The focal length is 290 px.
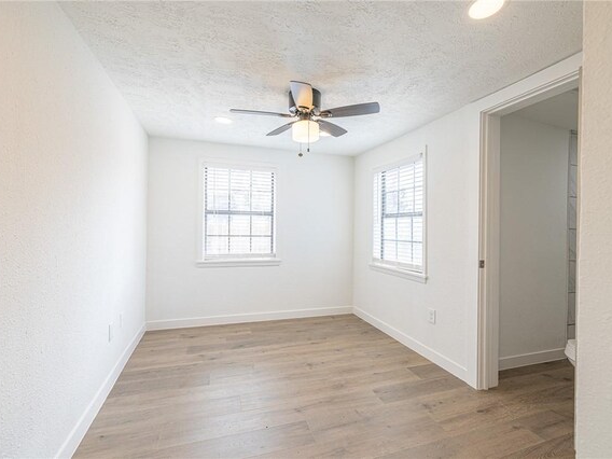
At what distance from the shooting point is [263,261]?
4.06 meters

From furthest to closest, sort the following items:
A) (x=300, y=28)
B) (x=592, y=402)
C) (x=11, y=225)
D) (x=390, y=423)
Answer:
(x=390, y=423), (x=300, y=28), (x=11, y=225), (x=592, y=402)

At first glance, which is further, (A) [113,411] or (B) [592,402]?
(A) [113,411]

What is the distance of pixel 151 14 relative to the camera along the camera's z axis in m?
1.52

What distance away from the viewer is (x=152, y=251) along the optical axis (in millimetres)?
3670

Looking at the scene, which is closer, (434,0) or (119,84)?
(434,0)

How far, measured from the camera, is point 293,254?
4213 millimetres

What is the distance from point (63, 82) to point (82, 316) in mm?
1330

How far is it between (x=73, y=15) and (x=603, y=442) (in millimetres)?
2569

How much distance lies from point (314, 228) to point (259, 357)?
1.97m

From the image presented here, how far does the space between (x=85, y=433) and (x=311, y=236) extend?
10.1ft

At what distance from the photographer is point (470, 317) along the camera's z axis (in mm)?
2433

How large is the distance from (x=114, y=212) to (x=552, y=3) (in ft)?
10.1

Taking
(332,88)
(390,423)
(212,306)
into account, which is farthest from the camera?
(212,306)

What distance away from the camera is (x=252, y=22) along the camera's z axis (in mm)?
1564

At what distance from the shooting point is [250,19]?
1.55m

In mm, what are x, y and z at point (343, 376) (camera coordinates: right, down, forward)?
(332, 1294, 2550)

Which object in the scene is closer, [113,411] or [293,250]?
[113,411]

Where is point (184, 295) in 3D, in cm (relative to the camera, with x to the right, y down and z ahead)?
(-155, 85, 377)

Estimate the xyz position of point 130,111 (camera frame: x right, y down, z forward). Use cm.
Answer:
(-165, -112, 280)

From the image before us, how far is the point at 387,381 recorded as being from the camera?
2.47 m

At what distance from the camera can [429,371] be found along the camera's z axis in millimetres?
2662

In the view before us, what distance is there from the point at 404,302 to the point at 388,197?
131 centimetres
